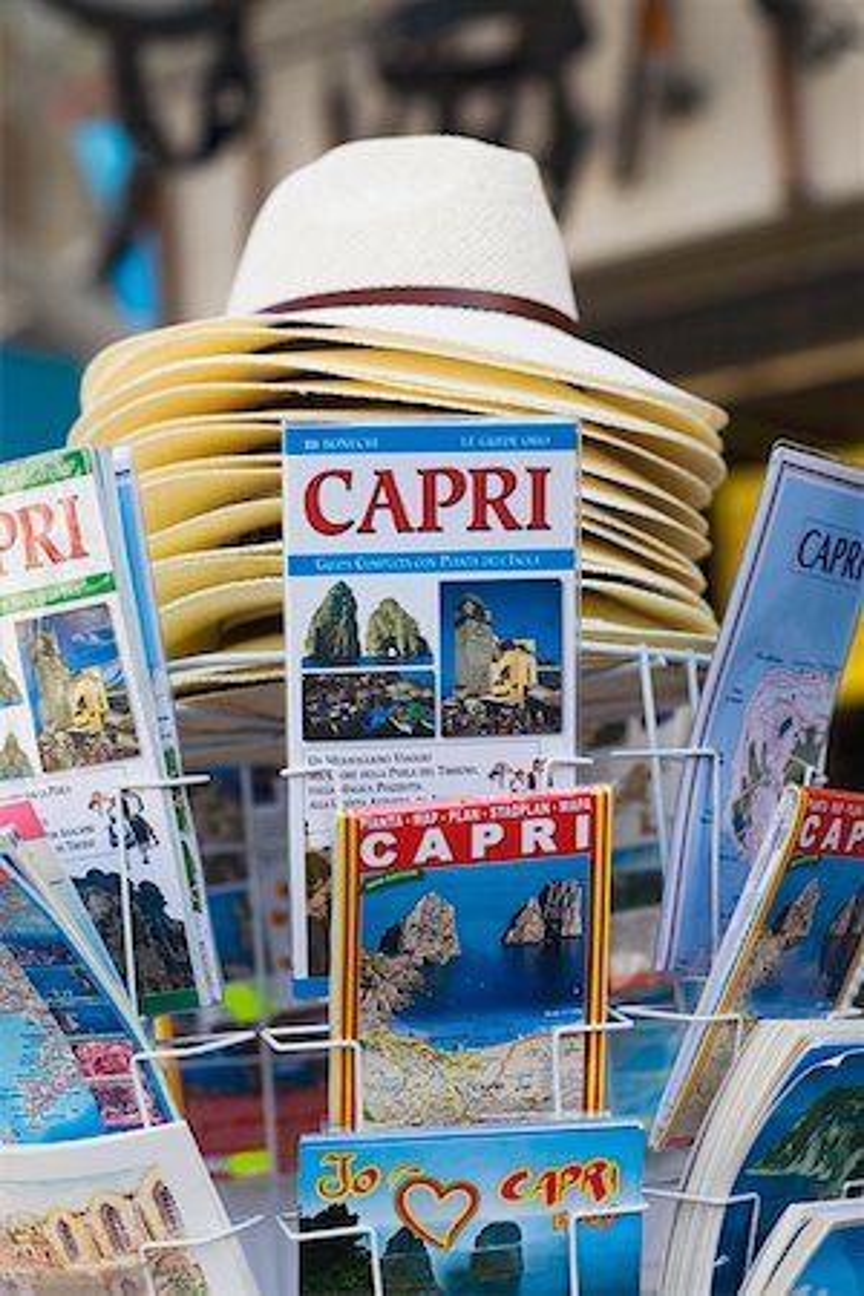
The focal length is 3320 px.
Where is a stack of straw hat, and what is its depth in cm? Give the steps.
Location: (401, 349)
Edge pixels: (84, 378), (724, 419)
Apparent size = √((724 - 84)² + (419 - 378)²) = 641 px
True size ≈ 31.2 cm
Depth = focal length · true size / apparent size = 3320 · 31.2 / 641 = 161.6 cm
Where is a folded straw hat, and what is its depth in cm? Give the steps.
Location: (421, 263)
Edge pixels: (254, 228), (721, 413)
Apparent size = √((721 - 254)² + (413 - 228)²) = 502 px
True size ≈ 25.8 cm
Depth = focal length · true size / apparent size = 3320 · 25.8 / 502 = 170.6 cm
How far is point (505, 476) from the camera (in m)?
1.429
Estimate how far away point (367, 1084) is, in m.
1.392
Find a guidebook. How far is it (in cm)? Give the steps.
Location: (424, 623)
Edge pixels: (321, 986), (476, 421)
Apparent size = √((476 - 321)² + (986 - 421)²) = 586 px
True size ≈ 25.3 cm
Depth = focal length · true size / apparent size = 3320 · 25.3 / 586 = 143.3 cm
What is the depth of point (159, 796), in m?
1.440
